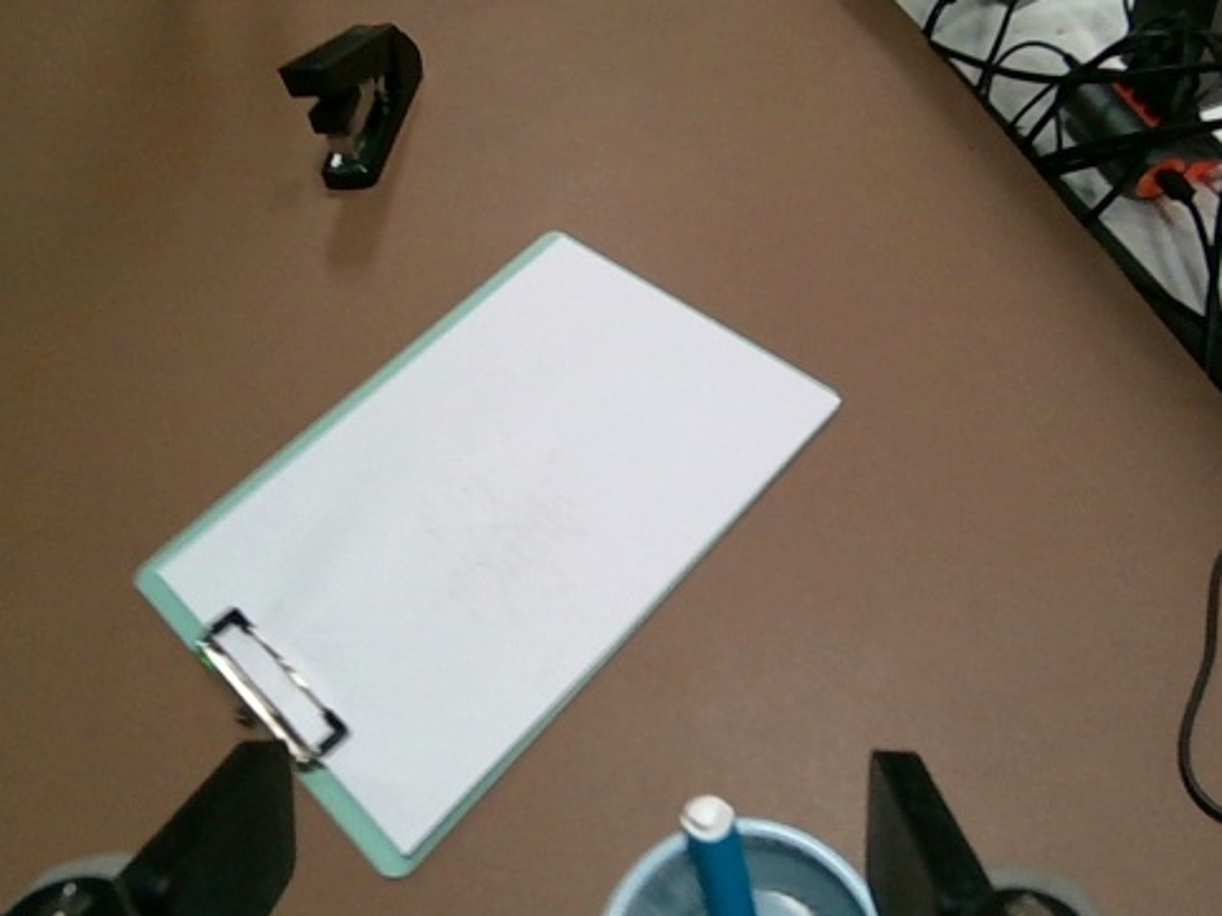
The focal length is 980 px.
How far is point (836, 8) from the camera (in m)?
0.72
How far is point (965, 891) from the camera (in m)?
0.11
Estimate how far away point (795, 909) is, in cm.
35.8
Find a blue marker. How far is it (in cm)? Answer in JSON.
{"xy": [707, 816], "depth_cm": 28.6}
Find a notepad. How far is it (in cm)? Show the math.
Position in the image: (431, 568)
Endpoints: (270, 725), (688, 306)
Apparent size = sqrt((688 - 270)^2 + (725 - 306)^2) = 592 px
Physical size: about 30.4 cm
Distance from the camera = focal length * physical size / apparent size = 980 * 30.4 / 592 = 50.3 cm
